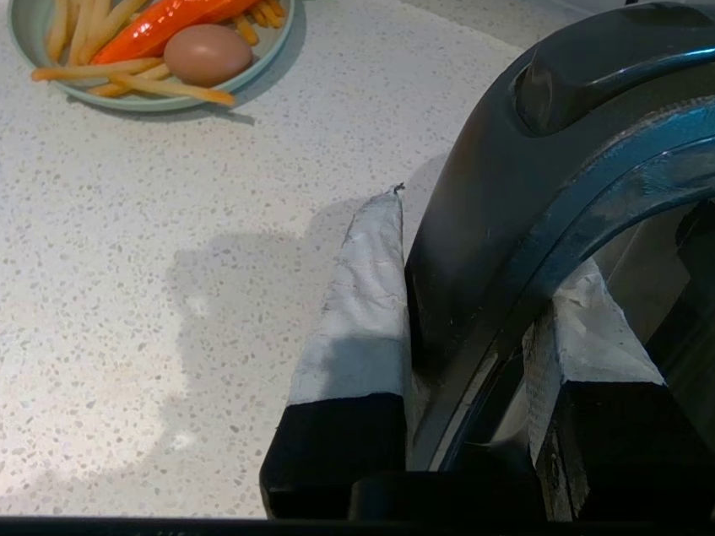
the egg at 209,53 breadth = 54 millimeters.
